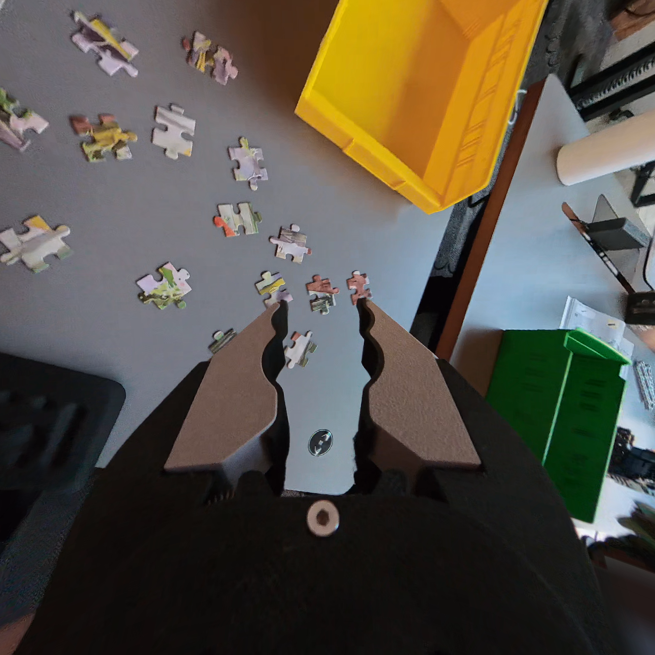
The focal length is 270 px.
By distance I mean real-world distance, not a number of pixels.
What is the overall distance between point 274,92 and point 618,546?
67.6 centimetres

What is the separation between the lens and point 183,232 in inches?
10.45

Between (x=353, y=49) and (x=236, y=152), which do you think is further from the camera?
(x=353, y=49)

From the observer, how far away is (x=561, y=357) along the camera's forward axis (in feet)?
1.243

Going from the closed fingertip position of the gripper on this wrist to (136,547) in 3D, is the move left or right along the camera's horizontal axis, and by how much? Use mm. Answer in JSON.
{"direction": "left", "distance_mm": 33}

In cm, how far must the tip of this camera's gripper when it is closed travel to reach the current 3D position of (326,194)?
22.7

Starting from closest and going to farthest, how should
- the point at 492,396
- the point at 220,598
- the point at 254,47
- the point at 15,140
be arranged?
the point at 220,598 → the point at 15,140 → the point at 254,47 → the point at 492,396

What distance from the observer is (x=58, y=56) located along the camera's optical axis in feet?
0.713

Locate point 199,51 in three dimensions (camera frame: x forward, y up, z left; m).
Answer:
(0.259, 0.260, 0.120)

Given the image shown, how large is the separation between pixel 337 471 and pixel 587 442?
1.509ft

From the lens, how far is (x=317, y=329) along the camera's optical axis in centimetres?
33.7

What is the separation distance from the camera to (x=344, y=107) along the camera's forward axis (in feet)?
1.072

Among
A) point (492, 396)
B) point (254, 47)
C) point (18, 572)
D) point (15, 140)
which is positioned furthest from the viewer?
point (492, 396)

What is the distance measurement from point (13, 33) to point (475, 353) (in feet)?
1.937

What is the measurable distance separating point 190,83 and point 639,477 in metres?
1.078

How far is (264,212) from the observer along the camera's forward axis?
298 millimetres

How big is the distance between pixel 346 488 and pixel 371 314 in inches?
13.48

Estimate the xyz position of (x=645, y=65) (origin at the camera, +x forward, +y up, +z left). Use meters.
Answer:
(1.417, 1.350, -1.638)

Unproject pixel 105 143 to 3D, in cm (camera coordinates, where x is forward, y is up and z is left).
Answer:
(23.4, 15.6, 18.9)

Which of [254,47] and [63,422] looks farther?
[254,47]

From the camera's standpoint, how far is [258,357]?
0.313ft

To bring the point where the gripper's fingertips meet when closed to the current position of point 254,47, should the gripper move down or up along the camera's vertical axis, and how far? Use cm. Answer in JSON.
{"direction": "up", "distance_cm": 27.2}

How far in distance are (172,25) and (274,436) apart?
371 mm

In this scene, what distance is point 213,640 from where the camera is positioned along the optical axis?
3.8cm

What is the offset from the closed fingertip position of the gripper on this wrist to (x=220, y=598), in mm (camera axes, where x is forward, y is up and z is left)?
(-112, -54, 15)

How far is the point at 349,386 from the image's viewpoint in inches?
14.37

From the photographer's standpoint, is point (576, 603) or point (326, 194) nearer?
point (576, 603)
